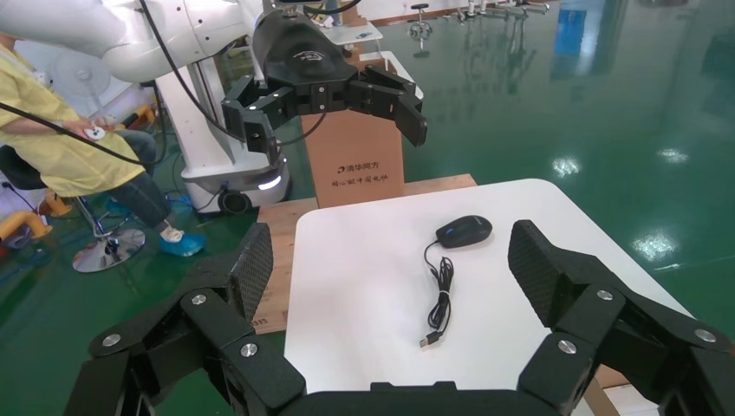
Of pixel column 436, row 353 and the mouse at column 463, row 229, the shallower in depth is pixel column 436, row 353.
Of pixel column 435, row 282 and pixel column 443, row 330, the shallower in depth is pixel column 443, row 330.
Of pixel column 503, row 334 and pixel column 702, row 342, the shallower in depth is pixel column 702, row 342.
Pixel column 415, row 361 is at a depth of 54.4 centimetres.
The depth at pixel column 418, row 330 is 58.9 centimetres.
As the crow flies, pixel column 702, row 342 to the mouse at column 463, row 229 is 67.1 centimetres.
